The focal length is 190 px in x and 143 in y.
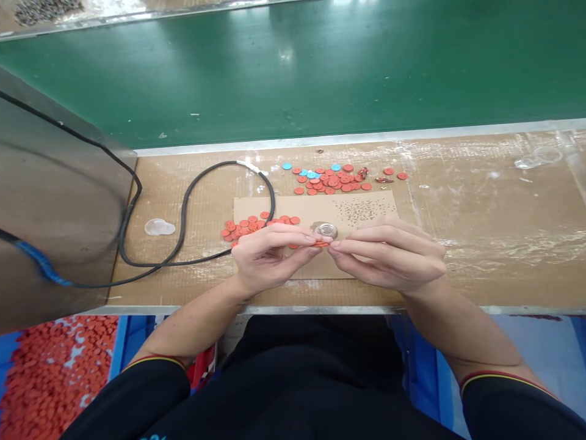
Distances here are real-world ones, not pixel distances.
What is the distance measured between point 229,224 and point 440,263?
29.5 centimetres

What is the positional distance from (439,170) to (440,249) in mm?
298

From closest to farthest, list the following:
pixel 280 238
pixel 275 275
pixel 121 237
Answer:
pixel 280 238
pixel 275 275
pixel 121 237

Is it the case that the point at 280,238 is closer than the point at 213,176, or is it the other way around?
the point at 280,238

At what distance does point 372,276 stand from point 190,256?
0.982ft

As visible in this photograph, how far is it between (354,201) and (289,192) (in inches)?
4.66

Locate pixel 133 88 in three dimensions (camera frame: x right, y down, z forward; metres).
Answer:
(-0.406, -0.442, 0.453)

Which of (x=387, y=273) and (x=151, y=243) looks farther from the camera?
(x=151, y=243)

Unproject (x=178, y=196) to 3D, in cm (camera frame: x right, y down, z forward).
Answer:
(-22.6, -6.1, 35.7)

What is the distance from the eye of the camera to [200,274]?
0.322 m

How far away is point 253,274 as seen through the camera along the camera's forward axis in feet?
0.632

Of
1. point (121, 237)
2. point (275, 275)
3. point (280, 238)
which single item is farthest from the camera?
point (121, 237)

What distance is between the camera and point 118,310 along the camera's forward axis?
0.303 m

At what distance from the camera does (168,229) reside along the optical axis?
320 mm

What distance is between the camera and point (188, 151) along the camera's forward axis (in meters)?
0.391

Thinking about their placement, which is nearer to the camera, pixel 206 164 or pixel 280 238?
pixel 280 238

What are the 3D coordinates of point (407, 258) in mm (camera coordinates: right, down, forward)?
(87, 39, 155)

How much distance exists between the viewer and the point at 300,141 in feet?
1.296

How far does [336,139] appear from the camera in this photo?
0.395 meters

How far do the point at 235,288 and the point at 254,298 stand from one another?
109mm

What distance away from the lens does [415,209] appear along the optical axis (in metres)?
0.354

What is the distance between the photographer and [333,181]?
1.181ft

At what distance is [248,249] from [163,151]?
0.397 meters
